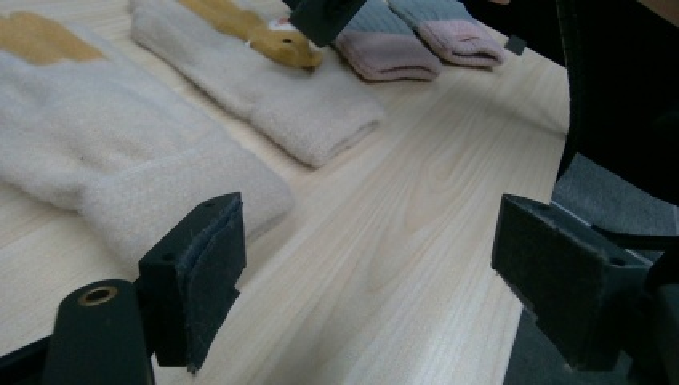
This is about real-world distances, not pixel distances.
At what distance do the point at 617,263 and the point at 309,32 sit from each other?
0.532 ft

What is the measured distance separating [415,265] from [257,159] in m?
0.10

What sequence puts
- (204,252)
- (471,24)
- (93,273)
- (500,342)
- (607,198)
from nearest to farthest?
1. (204,252)
2. (93,273)
3. (500,342)
4. (471,24)
5. (607,198)

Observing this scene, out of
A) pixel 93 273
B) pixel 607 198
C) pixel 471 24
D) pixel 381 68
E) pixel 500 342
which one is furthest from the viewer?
pixel 607 198

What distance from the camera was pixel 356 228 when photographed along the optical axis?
179 millimetres

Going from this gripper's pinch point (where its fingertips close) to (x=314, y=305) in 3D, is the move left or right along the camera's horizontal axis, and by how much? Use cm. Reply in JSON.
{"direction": "left", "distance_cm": 2.0}

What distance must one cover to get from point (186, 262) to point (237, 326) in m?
0.08

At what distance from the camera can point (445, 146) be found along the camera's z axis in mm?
244

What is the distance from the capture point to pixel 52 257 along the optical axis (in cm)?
13.2

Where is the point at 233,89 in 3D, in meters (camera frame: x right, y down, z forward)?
(-0.065, -0.063, 0.212)

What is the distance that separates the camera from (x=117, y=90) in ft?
0.57

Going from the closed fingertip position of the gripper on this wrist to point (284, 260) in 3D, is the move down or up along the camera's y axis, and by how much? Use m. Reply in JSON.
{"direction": "down", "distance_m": 0.023}

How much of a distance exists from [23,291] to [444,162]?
0.22 meters

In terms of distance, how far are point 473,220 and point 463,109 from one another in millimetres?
115

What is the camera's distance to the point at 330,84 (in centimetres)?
23.8

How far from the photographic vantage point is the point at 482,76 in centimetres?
33.0

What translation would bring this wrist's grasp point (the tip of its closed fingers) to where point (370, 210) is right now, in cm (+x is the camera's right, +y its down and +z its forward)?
(0.7, 0.2, 7.5)

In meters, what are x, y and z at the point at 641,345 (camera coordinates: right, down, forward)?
(0.055, 0.028, 0.063)

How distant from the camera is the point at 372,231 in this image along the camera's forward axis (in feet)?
0.59

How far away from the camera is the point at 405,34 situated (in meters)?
0.31

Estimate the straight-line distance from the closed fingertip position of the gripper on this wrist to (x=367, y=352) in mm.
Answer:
64

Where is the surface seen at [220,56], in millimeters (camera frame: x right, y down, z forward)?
(-77, -87, 223)

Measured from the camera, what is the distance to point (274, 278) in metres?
0.15

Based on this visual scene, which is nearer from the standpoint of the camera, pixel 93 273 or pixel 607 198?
pixel 93 273

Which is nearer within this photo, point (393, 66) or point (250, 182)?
point (250, 182)

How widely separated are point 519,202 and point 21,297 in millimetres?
166

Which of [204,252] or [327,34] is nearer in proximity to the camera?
[204,252]
